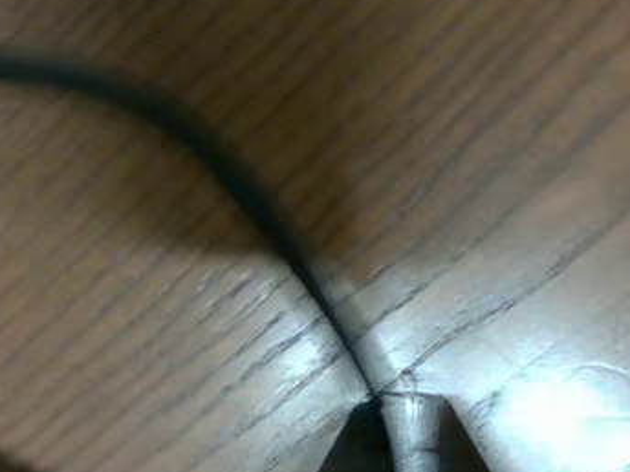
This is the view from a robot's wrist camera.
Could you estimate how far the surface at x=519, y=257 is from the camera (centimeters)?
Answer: Approximately 12.8 cm.
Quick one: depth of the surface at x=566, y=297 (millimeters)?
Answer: Around 129 mm.
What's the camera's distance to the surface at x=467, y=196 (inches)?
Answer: Close to 4.9 in.
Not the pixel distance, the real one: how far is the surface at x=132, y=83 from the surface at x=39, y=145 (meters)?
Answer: Looks like 0.024 m.
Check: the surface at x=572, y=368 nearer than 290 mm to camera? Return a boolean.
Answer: True
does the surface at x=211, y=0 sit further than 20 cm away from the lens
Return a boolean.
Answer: False
